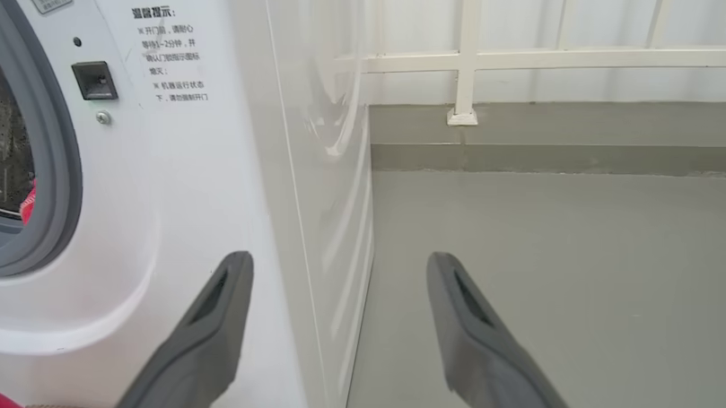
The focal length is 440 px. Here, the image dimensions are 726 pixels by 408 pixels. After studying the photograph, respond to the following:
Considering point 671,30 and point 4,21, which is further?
point 671,30

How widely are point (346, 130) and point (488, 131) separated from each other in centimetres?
74.4

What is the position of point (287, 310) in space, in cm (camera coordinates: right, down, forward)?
(-5.5, 7.7, 30.9)

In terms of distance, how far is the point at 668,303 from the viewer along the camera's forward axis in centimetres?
73.5

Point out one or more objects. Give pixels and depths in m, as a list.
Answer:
- white railing (470, 60): 1.151 m

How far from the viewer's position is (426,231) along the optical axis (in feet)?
3.05

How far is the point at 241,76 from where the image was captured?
224mm

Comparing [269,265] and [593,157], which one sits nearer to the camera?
[269,265]

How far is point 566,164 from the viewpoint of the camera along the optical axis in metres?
1.09

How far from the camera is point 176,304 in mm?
319

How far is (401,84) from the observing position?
129.6 centimetres

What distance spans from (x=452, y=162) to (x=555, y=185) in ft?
0.80

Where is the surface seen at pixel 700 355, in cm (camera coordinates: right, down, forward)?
(48.3, 21.8, 64.5)

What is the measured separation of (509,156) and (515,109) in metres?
0.24

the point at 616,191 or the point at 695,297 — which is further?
the point at 616,191

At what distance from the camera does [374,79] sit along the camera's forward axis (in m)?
1.30

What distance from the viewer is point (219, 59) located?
217mm

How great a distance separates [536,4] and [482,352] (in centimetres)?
125.6
